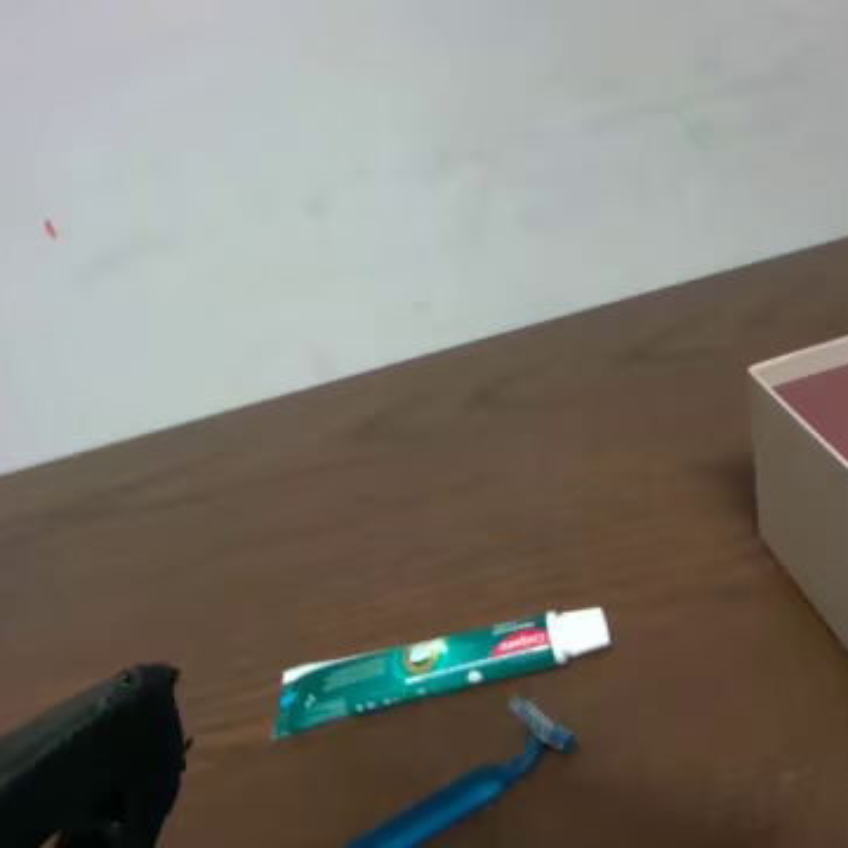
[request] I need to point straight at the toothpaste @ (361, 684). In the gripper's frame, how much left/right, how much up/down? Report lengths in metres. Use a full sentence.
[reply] The sideways and vertical offset from the gripper's axis to the toothpaste @ (361, 684) is 0.071 meters to the left and 0.166 meters down.
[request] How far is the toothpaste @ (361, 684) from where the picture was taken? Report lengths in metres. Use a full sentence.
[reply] Measured from the camera, the toothpaste @ (361, 684) is 0.320 meters away.
